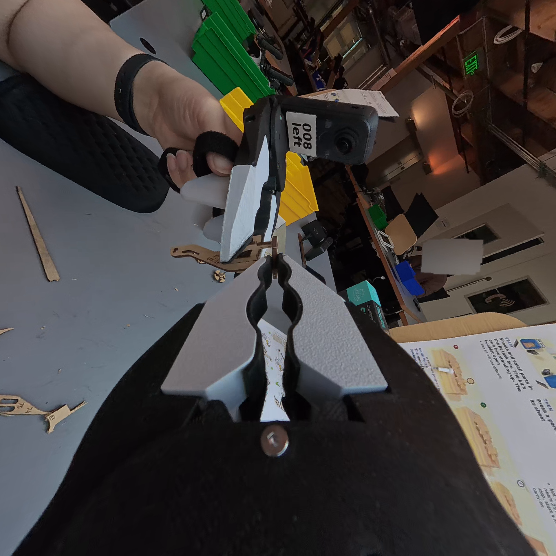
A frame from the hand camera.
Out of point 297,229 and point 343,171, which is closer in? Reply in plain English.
Point 297,229, I think.
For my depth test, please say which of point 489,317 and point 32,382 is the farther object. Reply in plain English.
Point 489,317 is more distant.
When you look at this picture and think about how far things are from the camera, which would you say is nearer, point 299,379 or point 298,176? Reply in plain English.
Should be point 299,379.
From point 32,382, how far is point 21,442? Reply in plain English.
Around 1.6 inches.
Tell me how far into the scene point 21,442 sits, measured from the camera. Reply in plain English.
6.6 inches from the camera.
